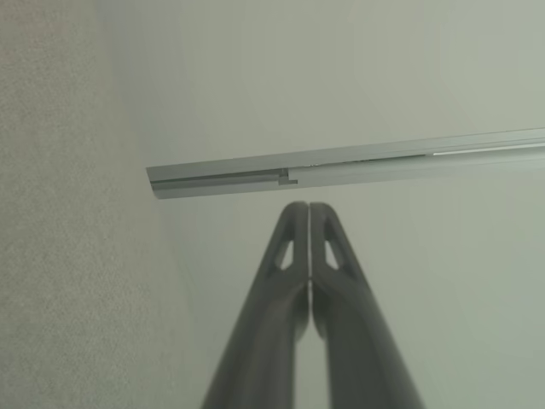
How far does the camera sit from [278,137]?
688 millimetres

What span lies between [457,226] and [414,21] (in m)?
0.388

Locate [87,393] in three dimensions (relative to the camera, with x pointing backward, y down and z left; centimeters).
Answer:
(-27.1, 11.6, 11.3)

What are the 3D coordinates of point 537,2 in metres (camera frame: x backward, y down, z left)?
(-0.561, -0.298, -0.391)

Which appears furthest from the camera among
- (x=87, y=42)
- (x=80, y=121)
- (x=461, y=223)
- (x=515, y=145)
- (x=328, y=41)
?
(x=461, y=223)

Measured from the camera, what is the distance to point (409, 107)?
2.150 ft

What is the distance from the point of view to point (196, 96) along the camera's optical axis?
2.145 feet

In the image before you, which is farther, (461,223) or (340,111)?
(461,223)

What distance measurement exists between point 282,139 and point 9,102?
1.611 feet

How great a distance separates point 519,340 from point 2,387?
3.302 feet

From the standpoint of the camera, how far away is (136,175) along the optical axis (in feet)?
1.321

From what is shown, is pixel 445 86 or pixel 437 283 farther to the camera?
pixel 437 283

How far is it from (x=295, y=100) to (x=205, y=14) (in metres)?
0.179

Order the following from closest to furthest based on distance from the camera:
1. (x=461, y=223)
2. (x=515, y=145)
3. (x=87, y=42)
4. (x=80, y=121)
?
(x=80, y=121), (x=87, y=42), (x=515, y=145), (x=461, y=223)

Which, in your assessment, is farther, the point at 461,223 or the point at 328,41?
the point at 461,223

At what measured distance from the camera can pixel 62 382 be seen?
24.9 centimetres

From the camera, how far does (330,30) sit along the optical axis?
0.598 meters

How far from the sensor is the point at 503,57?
604 millimetres

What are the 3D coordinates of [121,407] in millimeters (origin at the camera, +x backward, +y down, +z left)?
(-311, 144, 106)

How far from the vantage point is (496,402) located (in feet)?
3.328

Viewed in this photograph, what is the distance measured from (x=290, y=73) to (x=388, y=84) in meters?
0.156

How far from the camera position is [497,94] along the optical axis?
63.5 cm

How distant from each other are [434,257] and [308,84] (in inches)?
16.72
